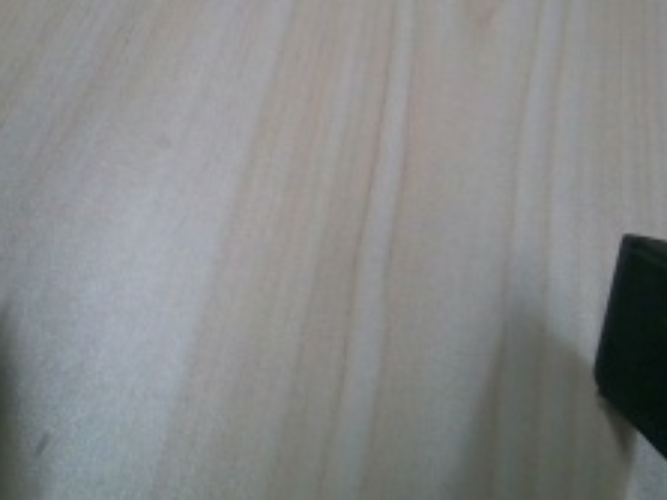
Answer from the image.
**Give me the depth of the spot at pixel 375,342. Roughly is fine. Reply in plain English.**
Somewhere near 10cm.

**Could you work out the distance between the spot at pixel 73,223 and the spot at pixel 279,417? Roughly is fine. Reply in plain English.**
It comes to 5cm.

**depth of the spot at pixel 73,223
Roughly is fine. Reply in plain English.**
10cm from the camera.

